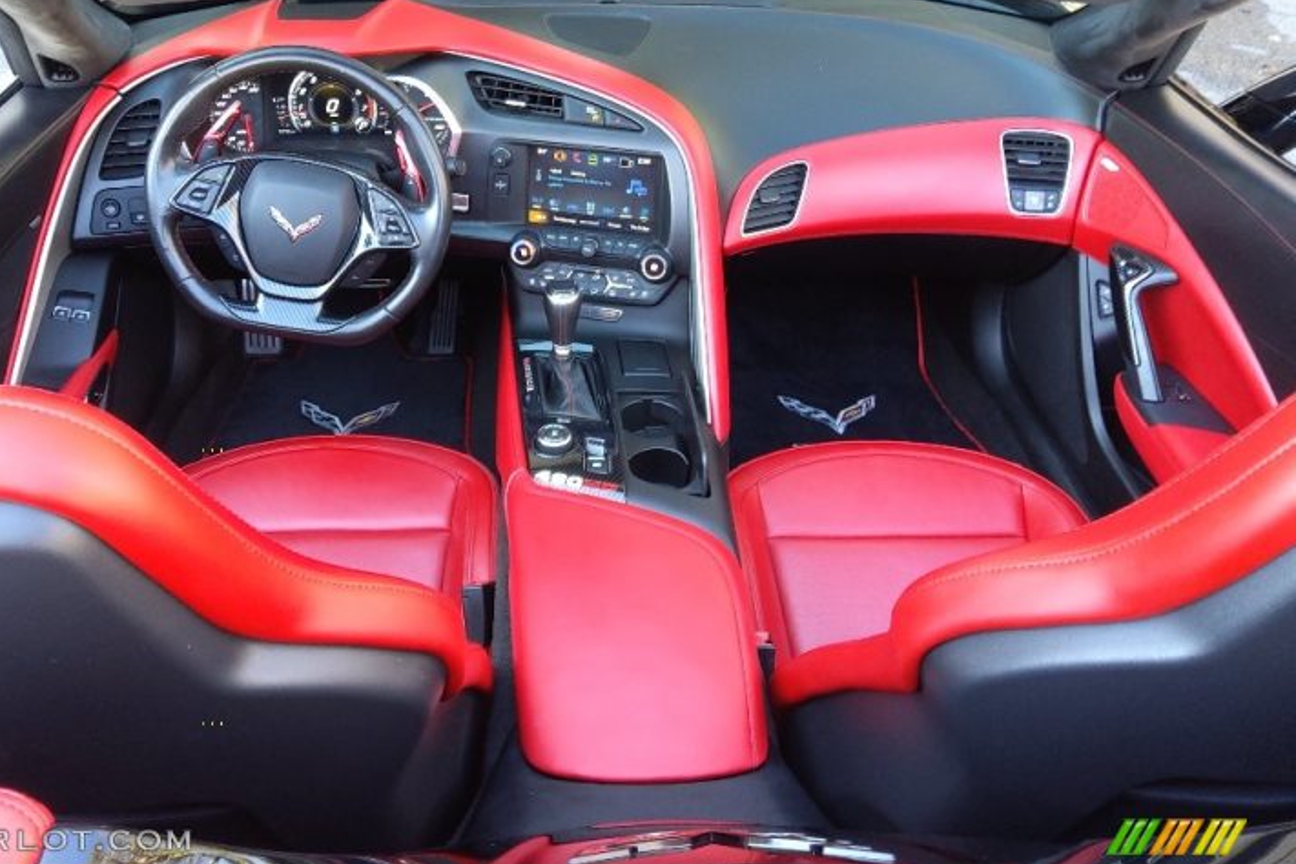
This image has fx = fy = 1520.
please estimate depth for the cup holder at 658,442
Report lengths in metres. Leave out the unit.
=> 1.76
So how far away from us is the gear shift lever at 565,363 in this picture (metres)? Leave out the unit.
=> 1.86
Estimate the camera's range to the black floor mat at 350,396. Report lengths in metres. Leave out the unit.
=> 2.29
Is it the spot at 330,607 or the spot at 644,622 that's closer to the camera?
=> spot at 330,607
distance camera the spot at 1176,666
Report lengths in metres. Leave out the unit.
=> 1.10
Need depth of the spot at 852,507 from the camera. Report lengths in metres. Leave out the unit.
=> 1.76
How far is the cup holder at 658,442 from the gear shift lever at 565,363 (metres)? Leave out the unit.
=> 0.17
